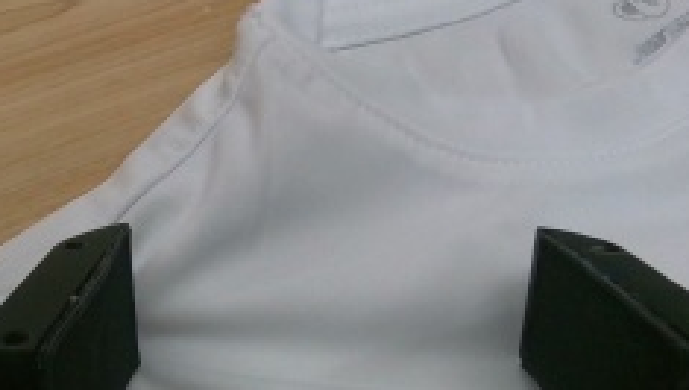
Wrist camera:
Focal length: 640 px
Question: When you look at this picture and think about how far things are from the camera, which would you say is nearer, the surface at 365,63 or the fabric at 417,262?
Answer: The fabric at 417,262.

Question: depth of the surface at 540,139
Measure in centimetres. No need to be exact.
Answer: About 13 cm.

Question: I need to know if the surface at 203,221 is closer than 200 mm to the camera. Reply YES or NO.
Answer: YES.

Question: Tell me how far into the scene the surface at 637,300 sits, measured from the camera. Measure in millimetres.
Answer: About 75 mm.

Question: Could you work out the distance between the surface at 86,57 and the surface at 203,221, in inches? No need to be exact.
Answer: About 2 in.

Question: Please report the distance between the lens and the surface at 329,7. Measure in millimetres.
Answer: About 148 mm.

